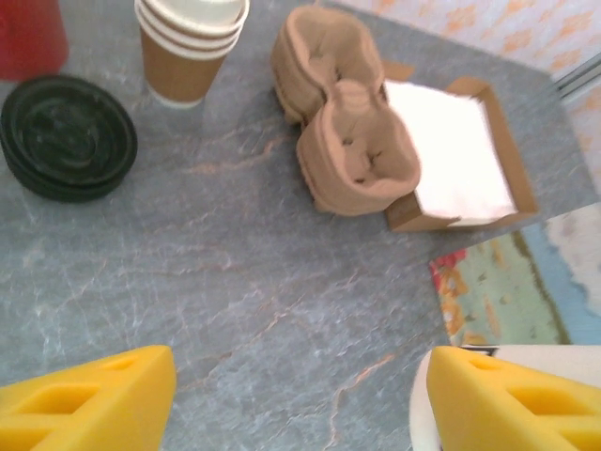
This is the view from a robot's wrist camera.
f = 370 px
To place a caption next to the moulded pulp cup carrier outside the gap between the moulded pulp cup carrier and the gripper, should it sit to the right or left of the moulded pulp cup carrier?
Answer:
Right.
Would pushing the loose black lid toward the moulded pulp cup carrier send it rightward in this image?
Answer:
Yes.
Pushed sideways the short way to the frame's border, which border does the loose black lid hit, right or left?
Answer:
Left.
